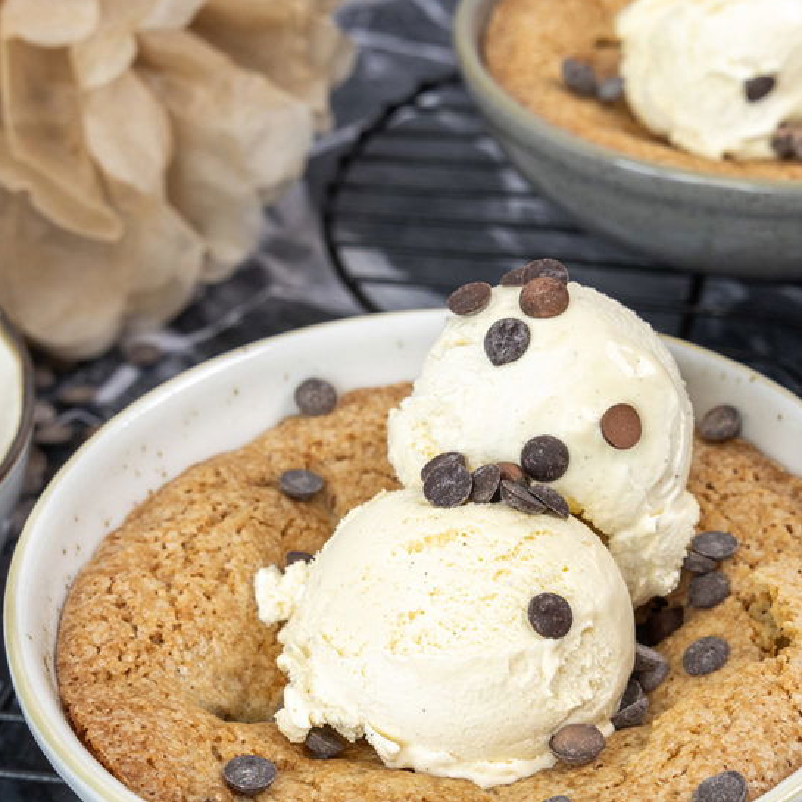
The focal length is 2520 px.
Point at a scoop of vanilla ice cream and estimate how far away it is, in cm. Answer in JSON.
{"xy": [449, 634], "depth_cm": 39.3}
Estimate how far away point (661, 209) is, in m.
0.507
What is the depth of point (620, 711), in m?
0.409
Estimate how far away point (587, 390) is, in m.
0.413
